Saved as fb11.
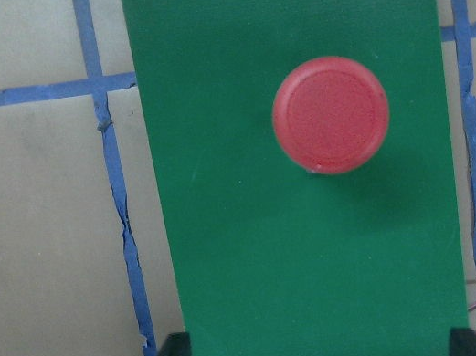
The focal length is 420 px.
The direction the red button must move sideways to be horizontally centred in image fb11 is left.
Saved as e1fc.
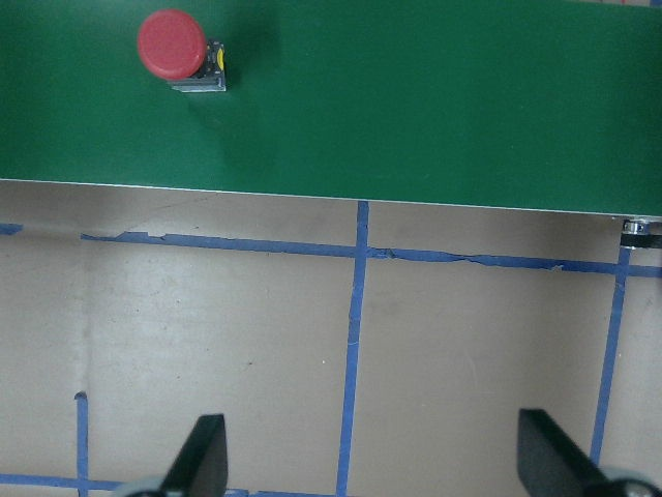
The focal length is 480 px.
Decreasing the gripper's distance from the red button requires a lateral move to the left.
